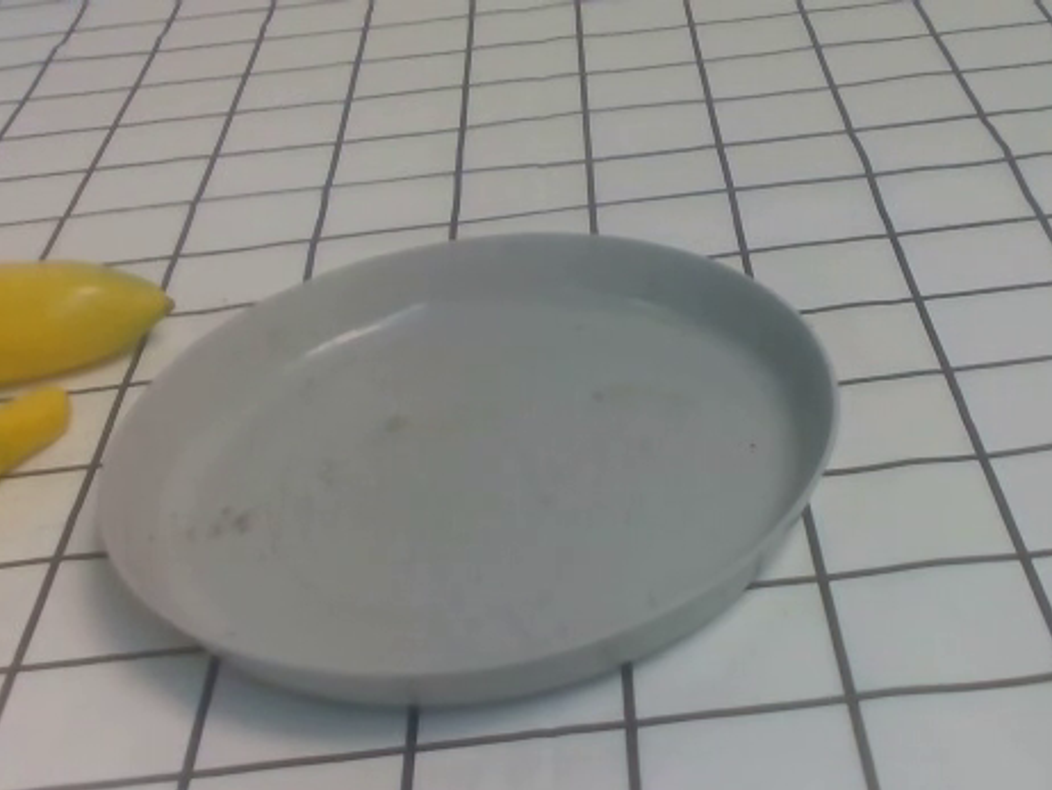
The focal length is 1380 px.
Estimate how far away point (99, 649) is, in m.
0.330
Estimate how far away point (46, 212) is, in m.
0.516
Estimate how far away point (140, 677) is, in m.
0.322
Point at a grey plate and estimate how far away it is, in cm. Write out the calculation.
Position in the image: (467, 467)
Opposite edges: (100, 534), (835, 411)
Span in the image = sqrt((835 - 100)**2 + (534 - 411)**2) = 745 px
Actual span ~ 18.4 cm
Depth = focal length * actual span / span in the image = 1380 * 18.4 / 745 = 34.1 cm
